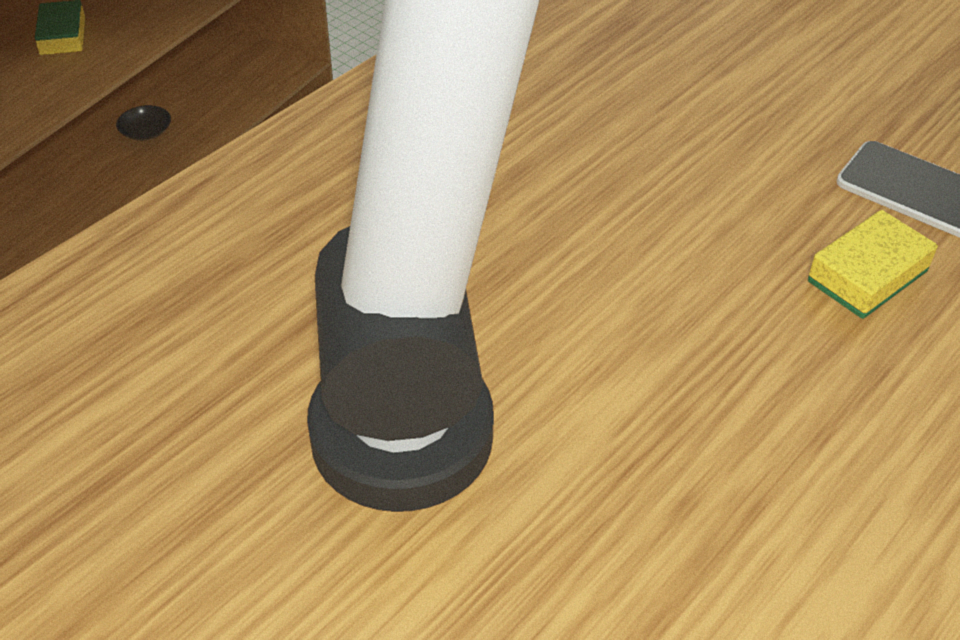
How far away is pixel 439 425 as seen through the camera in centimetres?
74.8

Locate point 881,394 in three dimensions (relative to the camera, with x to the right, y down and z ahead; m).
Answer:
(0.298, 0.055, 0.873)

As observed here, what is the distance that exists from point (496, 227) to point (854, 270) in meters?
0.291

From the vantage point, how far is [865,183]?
40.39 inches

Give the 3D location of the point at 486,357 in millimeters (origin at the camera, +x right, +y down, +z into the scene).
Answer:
(5, 28, 894)

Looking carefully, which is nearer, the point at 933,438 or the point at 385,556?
the point at 385,556

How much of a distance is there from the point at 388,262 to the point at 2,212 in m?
1.260

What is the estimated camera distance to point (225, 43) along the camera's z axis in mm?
2045

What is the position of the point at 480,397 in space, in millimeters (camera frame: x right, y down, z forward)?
(0, 54, 822)

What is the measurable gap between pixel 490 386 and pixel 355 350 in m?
0.207

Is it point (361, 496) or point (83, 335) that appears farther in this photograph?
point (83, 335)

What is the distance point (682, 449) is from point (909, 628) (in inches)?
7.42

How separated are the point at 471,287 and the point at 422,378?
242mm

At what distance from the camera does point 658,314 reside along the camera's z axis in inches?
36.49

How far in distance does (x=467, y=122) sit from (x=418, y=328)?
5.61 inches

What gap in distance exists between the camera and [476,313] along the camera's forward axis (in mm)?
926

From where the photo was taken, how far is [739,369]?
2.914 ft

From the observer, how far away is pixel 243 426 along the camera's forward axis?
84.6cm

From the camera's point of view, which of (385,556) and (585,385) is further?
(585,385)

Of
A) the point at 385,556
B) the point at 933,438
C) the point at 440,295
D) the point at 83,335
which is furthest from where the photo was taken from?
the point at 83,335

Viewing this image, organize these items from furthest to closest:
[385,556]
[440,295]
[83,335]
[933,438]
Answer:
[83,335], [933,438], [385,556], [440,295]

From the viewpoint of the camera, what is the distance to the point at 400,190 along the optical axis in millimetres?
632

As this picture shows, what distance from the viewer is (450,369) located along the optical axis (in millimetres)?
710
